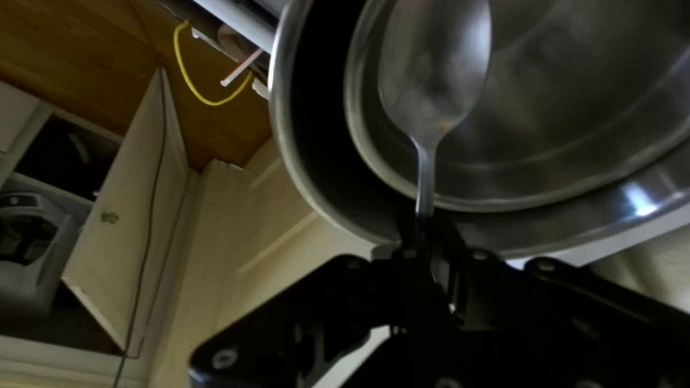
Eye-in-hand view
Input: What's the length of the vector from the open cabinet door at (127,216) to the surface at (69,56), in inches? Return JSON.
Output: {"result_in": 25.0}
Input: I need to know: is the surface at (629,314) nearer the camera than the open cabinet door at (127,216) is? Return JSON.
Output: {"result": true}
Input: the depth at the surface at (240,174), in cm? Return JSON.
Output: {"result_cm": 158.4}
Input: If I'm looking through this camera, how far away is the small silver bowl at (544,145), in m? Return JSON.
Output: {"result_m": 0.227}
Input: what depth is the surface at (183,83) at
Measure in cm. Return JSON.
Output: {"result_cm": 135.2}
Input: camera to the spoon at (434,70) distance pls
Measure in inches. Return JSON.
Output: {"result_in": 6.3}
